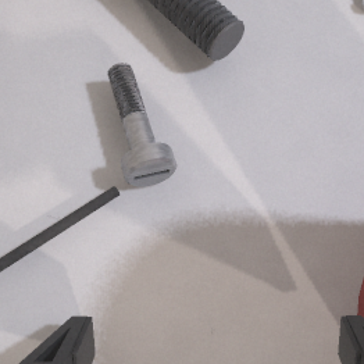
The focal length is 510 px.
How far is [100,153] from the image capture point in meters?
0.193

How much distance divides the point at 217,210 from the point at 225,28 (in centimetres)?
7.0

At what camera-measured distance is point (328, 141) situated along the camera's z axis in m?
0.206

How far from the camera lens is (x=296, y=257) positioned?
18.1cm

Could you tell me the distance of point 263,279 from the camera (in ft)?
0.578

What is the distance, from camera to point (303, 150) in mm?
202

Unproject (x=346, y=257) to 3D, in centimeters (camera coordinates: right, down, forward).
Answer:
(6.0, 2.8, 18.3)

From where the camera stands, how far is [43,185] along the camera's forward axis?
0.608 feet

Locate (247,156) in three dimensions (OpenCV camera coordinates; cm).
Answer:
(2.6, -1.0, 19.9)

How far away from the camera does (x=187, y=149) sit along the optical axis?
0.648 feet

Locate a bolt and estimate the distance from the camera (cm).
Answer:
(144, 151), 17.3 cm

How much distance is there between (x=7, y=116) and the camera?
0.647 ft
